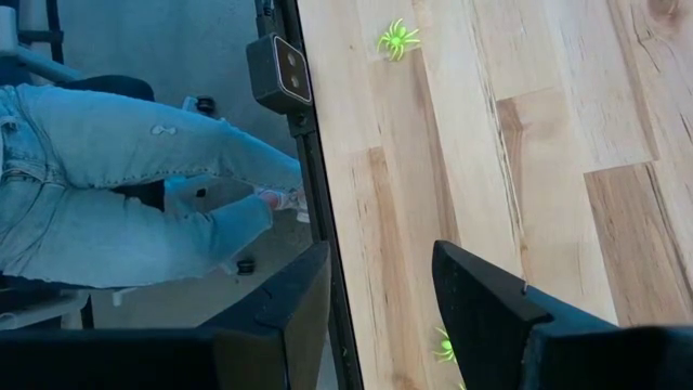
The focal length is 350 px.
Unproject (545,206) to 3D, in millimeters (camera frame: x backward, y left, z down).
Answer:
(-243, -134, 8)

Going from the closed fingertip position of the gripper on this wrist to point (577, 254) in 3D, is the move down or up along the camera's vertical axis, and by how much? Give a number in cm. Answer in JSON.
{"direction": "down", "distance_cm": 2.2}

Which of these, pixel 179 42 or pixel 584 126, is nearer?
pixel 584 126

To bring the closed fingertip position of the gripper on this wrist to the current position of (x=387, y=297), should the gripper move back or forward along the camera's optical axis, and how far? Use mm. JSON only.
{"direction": "forward", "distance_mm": 167}

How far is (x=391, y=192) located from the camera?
0.277 meters

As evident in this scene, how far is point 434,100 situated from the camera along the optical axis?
0.882 ft

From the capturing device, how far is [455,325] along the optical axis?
8.9 cm

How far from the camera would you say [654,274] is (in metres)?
0.223

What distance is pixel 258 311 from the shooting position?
63 mm

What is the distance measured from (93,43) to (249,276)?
4.047 ft

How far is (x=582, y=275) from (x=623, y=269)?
0.024 metres

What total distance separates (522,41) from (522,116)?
5.4 centimetres

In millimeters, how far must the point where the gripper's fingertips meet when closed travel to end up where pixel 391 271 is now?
173

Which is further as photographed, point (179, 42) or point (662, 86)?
point (179, 42)

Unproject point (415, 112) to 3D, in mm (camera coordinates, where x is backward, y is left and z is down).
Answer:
(-273, -48, -64)

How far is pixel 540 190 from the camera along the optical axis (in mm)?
245

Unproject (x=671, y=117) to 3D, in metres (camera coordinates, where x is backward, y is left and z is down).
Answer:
(-0.223, -0.203, -0.049)

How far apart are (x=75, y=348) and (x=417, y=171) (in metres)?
0.251

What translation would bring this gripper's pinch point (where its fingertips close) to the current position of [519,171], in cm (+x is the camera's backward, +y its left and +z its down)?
(-14.0, -10.7, -3.5)

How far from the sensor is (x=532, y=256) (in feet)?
0.805

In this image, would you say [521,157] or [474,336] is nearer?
[474,336]

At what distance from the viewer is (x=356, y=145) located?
28.7 cm

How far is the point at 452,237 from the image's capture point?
0.860 feet

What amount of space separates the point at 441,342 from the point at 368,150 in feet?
0.517

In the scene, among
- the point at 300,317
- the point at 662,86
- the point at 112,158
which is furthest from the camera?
the point at 112,158

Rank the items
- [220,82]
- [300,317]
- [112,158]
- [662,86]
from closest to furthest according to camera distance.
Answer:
1. [300,317]
2. [662,86]
3. [112,158]
4. [220,82]

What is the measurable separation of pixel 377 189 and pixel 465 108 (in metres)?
0.089
